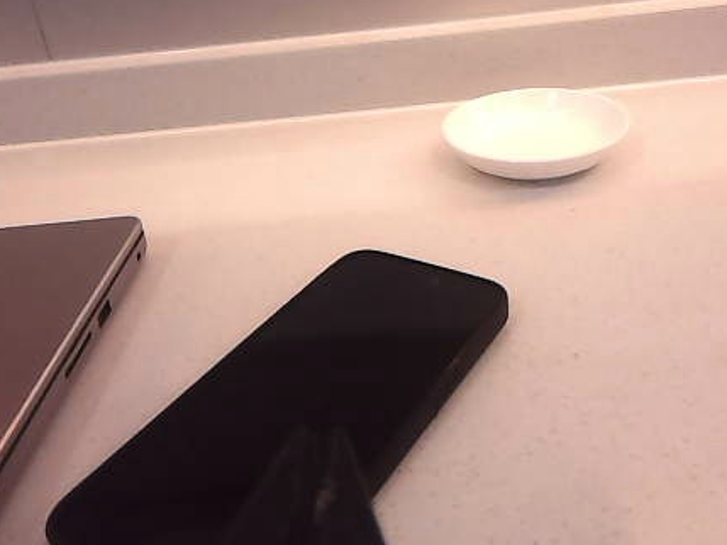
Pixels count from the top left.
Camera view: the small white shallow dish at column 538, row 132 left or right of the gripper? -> right
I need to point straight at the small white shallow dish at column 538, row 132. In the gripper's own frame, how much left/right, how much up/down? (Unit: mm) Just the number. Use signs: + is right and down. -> [85, 135]
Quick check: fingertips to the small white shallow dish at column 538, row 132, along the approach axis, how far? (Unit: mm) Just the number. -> 327
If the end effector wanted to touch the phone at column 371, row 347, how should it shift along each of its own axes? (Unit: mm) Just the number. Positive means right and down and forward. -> [-2, 120, 140]
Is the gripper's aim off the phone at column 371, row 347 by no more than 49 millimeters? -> no
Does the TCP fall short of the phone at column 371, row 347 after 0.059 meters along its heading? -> yes
